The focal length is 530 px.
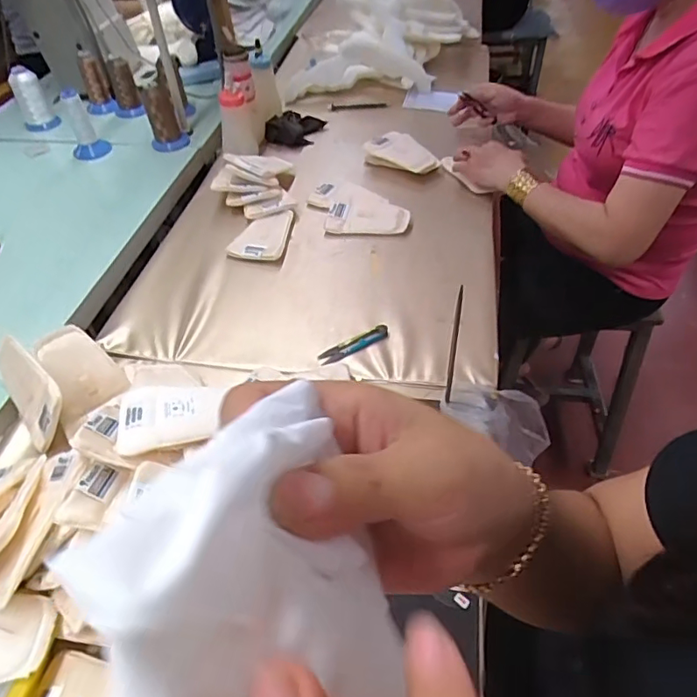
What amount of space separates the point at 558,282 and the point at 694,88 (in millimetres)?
361

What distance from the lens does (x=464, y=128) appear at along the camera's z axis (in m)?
1.066

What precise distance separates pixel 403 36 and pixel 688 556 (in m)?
1.352

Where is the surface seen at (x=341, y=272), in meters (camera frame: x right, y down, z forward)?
(-0.011, -0.111, 0.783)

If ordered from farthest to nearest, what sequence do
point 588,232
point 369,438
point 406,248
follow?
point 406,248 > point 588,232 > point 369,438

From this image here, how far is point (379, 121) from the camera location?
115.5cm

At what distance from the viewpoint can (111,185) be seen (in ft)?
3.265

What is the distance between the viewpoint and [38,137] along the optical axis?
105.7cm

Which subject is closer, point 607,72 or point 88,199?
point 607,72

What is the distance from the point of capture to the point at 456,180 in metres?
0.936

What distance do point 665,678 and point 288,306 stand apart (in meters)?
0.587

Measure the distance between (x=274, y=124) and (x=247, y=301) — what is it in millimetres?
471

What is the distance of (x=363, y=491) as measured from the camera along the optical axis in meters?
0.147

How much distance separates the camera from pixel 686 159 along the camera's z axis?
0.679 metres

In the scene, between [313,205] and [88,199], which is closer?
[313,205]

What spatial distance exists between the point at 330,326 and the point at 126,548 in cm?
62.1

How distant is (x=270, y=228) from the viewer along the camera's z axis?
848 millimetres

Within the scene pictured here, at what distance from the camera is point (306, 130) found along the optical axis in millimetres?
1071

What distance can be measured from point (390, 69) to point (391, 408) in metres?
1.184

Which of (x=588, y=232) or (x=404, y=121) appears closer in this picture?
(x=588, y=232)

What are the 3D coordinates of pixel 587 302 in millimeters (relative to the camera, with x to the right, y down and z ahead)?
(422, -81, 936)

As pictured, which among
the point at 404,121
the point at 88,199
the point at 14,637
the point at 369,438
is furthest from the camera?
the point at 404,121

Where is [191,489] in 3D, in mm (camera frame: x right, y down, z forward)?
(-31, 28, 107)
